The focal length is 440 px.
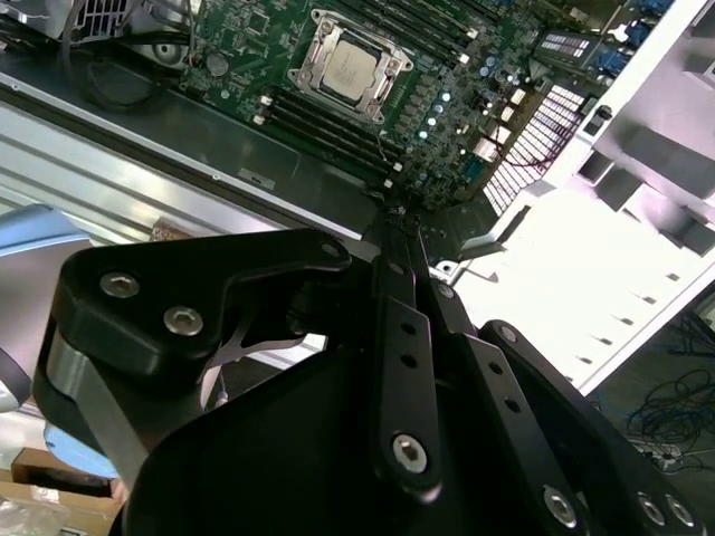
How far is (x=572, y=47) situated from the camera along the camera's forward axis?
1.090 feet

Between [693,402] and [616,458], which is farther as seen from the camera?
[693,402]

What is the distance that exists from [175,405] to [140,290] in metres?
0.021

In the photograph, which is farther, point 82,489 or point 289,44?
point 82,489

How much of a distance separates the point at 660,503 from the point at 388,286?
6.8 cm

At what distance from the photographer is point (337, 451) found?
69 mm

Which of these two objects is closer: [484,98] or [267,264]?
[267,264]

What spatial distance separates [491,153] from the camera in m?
0.423

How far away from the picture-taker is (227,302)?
0.088 metres

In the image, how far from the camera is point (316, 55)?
1.324 ft

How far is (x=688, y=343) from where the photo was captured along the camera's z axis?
1.646 m

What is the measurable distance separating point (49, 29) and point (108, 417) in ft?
1.240

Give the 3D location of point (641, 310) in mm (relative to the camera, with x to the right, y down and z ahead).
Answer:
(376, 60, 577)

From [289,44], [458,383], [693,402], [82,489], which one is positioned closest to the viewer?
[458,383]

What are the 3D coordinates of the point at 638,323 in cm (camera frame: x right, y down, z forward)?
(37.9, 7.8, 58.8)

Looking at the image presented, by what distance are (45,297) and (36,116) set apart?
0.128 metres

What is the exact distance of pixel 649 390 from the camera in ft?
5.870

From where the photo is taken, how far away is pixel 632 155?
0.452 meters

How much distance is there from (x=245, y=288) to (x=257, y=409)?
30 mm

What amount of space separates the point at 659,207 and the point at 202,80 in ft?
1.667

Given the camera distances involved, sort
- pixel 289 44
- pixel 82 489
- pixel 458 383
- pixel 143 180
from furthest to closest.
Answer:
pixel 82 489, pixel 143 180, pixel 289 44, pixel 458 383

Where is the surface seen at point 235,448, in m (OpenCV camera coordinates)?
(-0.017, 0.026, 0.062)

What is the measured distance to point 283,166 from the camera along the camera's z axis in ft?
1.328
